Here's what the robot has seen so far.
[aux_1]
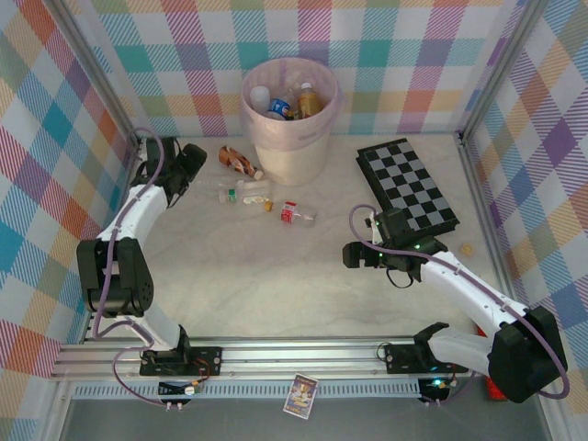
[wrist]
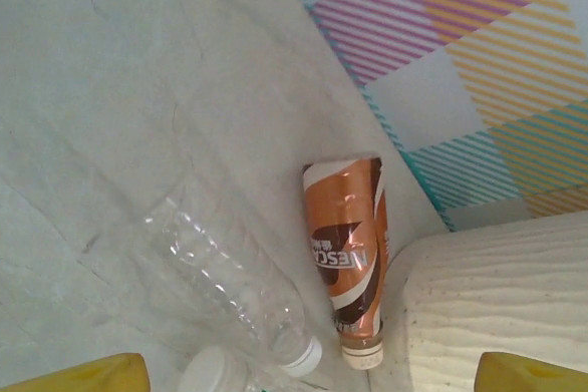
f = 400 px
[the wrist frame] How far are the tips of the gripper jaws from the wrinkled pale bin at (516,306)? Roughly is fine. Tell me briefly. The wrinkled pale bin at (516,306) sits 8 in from the gripper's fingertips.
